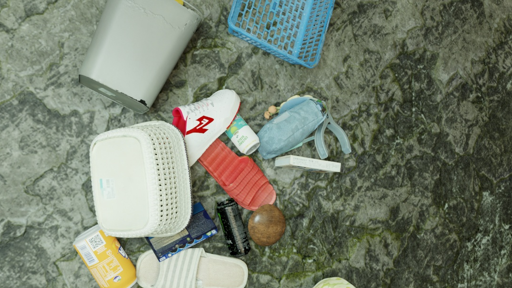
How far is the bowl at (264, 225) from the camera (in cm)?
108.0
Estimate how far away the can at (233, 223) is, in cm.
104.4
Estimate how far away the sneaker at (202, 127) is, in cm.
99.1
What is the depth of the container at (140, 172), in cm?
88.2
